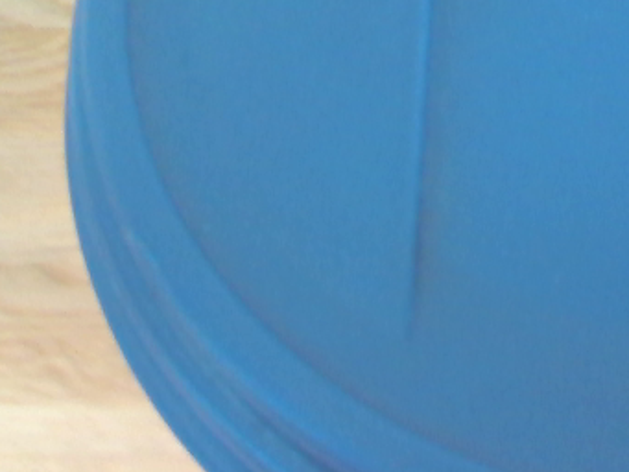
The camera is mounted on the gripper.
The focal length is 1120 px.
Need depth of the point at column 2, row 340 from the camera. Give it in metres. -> 0.386
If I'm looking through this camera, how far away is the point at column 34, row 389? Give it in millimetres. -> 378
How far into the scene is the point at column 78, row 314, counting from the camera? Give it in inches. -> 15.3
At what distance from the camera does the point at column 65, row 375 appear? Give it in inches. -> 15.0
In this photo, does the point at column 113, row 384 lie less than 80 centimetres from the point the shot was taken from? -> Yes
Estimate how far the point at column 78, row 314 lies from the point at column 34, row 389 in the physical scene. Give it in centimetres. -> 2.9
